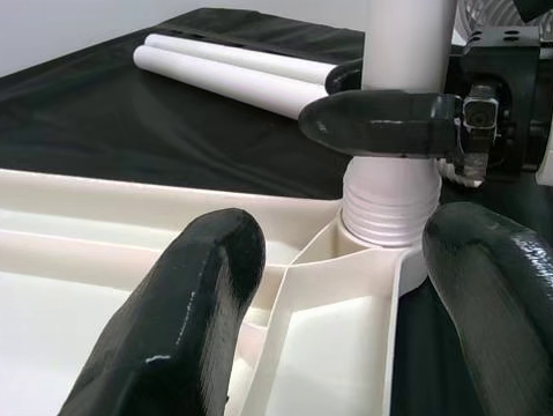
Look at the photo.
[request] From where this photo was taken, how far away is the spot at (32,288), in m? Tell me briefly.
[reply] Seen from the camera, the spot at (32,288) lies at a depth of 0.260 m.
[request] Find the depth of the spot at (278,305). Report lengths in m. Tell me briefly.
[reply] The camera sees the spot at (278,305) at a depth of 0.214 m.
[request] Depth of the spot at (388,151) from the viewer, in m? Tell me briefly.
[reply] The spot at (388,151) lies at roughly 0.176 m from the camera.
